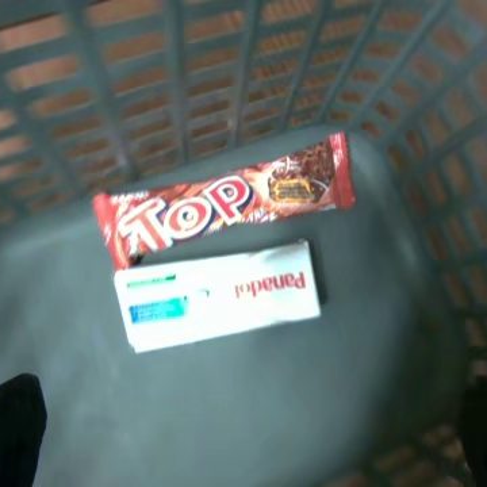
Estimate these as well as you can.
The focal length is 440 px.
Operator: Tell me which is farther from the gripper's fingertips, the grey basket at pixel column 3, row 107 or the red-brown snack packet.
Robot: The red-brown snack packet.
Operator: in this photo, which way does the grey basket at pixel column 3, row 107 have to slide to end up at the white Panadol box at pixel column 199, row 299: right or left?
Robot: Right.
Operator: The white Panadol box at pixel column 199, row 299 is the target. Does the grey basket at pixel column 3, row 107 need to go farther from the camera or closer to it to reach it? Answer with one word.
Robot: Farther.
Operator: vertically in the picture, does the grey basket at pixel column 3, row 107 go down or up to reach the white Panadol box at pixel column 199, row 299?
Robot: Down.
